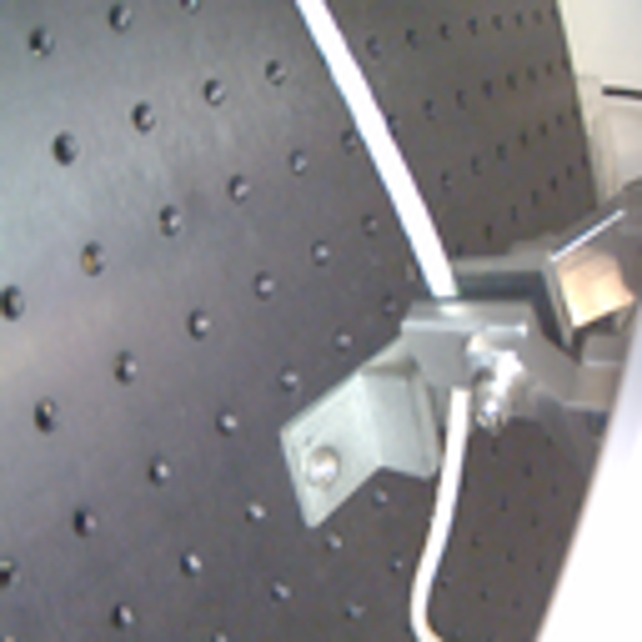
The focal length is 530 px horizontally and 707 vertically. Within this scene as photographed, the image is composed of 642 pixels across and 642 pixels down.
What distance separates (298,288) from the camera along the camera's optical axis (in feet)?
0.560

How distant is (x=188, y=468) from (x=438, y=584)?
0.404ft

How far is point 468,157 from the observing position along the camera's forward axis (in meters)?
0.226

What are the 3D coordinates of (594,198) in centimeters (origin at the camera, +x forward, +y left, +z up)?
(31.0, -18.2, 6.0)

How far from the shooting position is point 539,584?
266mm

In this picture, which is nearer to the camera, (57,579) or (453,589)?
(57,579)

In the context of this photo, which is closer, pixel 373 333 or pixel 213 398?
pixel 213 398

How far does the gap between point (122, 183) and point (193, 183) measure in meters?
0.021

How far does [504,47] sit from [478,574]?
19.8 cm

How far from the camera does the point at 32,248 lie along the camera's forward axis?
121 mm

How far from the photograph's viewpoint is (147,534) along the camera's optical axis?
139 millimetres

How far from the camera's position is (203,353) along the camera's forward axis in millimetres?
151

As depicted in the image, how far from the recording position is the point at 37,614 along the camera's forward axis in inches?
4.70

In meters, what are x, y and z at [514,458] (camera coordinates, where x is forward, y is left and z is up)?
(0.247, -0.099, -0.052)

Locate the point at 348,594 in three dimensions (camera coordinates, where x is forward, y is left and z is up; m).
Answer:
(0.183, -0.012, -0.075)

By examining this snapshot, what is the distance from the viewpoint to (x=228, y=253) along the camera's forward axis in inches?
6.12

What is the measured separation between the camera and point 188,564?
0.512 feet

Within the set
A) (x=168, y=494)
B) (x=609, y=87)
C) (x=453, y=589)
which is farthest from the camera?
(x=609, y=87)

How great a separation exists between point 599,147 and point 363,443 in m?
0.562

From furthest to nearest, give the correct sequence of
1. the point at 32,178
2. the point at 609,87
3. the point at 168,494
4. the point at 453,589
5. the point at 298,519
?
the point at 609,87
the point at 453,589
the point at 298,519
the point at 168,494
the point at 32,178

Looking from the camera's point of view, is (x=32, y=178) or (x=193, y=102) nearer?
(x=32, y=178)

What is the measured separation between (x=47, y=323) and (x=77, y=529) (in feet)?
0.147
